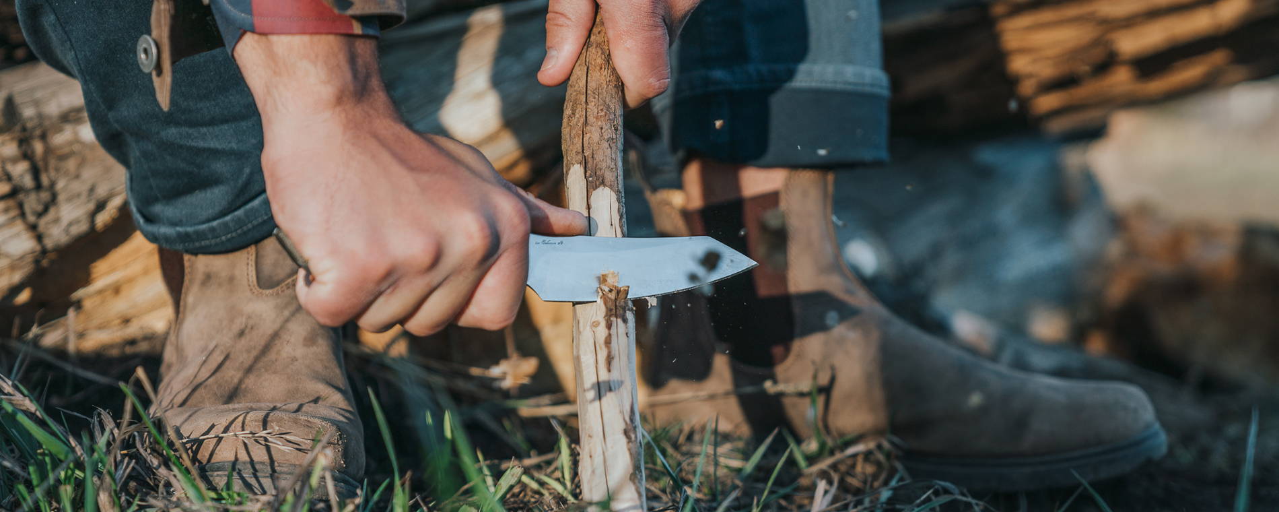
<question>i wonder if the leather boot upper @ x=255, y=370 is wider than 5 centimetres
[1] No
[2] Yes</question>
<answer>[2]</answer>
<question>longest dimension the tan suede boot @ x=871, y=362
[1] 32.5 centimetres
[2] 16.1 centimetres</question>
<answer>[1]</answer>
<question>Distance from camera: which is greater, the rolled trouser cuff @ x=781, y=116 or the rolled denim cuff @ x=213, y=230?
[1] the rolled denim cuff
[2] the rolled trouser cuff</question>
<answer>[2]</answer>
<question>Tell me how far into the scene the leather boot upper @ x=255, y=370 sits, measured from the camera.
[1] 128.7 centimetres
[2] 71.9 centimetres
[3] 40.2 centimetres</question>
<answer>[3]</answer>
